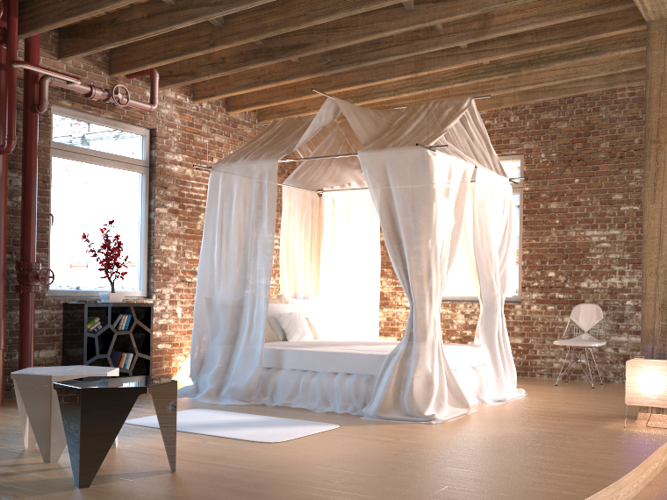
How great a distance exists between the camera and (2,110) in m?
6.56

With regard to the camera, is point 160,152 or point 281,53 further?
point 160,152

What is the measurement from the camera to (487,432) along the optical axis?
5.32 m

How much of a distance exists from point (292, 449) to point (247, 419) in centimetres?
113

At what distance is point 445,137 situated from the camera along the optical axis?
7.24 metres

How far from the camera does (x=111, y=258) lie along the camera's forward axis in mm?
7680

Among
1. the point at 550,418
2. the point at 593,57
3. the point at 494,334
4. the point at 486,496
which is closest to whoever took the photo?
the point at 486,496

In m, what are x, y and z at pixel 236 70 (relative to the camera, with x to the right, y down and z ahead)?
(-0.96, -1.76, 7.82)

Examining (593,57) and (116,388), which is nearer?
(116,388)

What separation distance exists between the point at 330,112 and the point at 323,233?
6.75 ft

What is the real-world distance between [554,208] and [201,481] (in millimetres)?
6241

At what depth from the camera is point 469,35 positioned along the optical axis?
7083 mm

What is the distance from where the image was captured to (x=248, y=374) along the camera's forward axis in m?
6.63

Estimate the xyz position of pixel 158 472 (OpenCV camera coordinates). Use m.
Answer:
(-0.92, 1.18, 4.10)

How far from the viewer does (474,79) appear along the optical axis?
8298mm

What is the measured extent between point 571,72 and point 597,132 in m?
0.85

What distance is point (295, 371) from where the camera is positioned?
258 inches

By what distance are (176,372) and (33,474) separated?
4518 millimetres

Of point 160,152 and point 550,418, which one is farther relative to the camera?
point 160,152

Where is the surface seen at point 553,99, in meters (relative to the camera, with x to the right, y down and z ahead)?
(2.57, -1.76, 9.06)

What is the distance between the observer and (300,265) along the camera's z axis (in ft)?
27.4

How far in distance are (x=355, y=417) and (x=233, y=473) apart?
203 cm

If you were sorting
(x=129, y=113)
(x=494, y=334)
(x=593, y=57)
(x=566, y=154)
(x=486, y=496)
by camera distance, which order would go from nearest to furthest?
(x=486, y=496), (x=494, y=334), (x=593, y=57), (x=129, y=113), (x=566, y=154)
